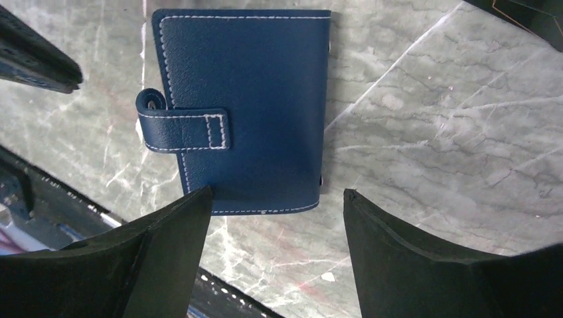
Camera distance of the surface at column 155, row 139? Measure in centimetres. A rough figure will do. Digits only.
14
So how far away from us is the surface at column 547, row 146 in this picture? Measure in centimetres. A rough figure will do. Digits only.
12
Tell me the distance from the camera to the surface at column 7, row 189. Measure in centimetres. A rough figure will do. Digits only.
33
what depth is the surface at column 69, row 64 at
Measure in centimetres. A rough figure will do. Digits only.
12
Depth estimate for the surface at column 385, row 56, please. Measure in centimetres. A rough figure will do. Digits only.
13
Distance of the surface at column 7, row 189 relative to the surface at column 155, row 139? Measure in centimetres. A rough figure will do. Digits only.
32
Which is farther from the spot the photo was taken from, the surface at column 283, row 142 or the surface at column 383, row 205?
surface at column 383, row 205
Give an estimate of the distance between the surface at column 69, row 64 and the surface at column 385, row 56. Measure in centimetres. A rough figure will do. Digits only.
14
